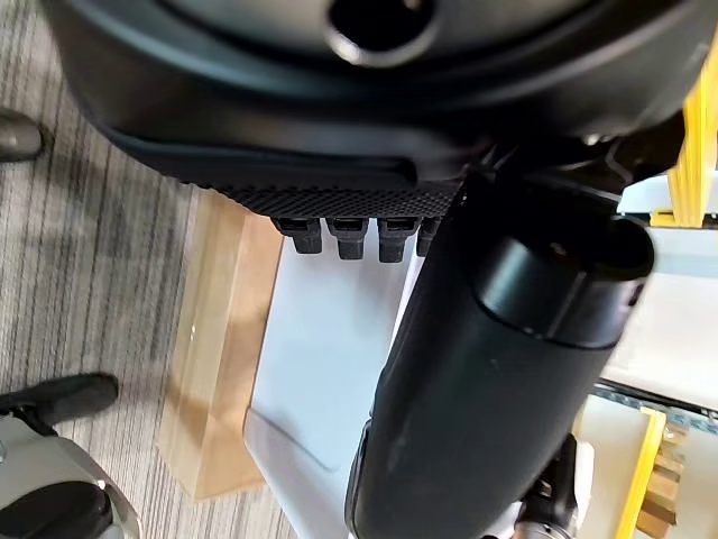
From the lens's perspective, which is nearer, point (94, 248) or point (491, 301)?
point (491, 301)

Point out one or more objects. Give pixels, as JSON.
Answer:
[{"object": "wooden board", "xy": [219, 338]}]

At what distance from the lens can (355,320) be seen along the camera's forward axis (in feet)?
1.16

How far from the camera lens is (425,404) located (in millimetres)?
65

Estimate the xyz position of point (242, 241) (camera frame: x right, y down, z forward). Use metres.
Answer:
(-0.182, -0.056, 0.466)

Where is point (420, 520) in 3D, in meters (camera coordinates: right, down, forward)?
(0.010, 0.055, 0.079)

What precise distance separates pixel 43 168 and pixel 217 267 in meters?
0.25

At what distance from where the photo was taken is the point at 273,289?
1.645ft

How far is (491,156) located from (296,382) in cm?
41.4

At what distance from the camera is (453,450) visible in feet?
0.22

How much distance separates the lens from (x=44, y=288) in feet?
1.54

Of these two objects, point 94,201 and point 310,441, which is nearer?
point 310,441

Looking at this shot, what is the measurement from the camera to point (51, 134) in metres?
0.44

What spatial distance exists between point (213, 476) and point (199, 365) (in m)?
0.16

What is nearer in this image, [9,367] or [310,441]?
[310,441]

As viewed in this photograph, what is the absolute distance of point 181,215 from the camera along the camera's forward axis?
0.56 meters

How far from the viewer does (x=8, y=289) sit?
0.45 m
